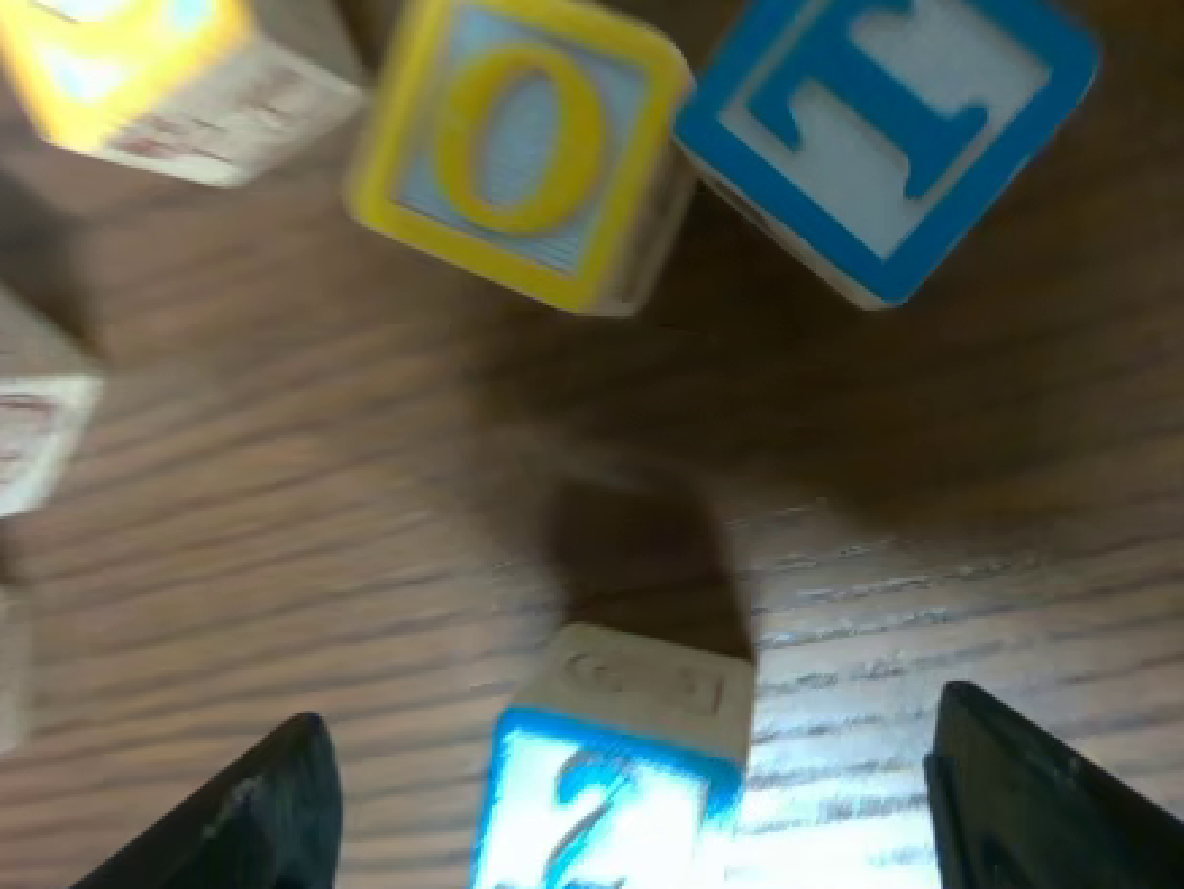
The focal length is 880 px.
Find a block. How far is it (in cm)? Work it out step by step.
Position in the image: (617, 763)
Endpoints: (491, 772), (736, 814)
Size in pixels = √((736 - 491)² + (814 - 772)²) = 249 px
Physical size ≈ 2.9 cm
Depth = focal length × physical size / size in pixels = 880 × 2.9 / 249 = 10.2 cm
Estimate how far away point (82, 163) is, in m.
0.14
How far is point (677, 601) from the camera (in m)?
0.13
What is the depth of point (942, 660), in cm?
12.1
